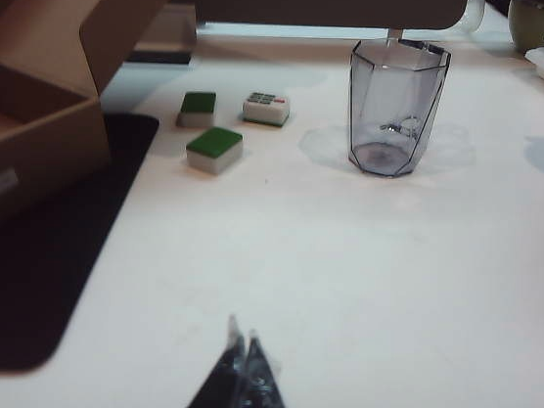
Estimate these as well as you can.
How much approach distance remains between the fingertips and the box near (x=62, y=7)? Tell me briefly.
Estimated 15.2 inches.
hmm, the box near (x=62, y=7)... left of my hand or right? Tell me briefly.
My answer: left.
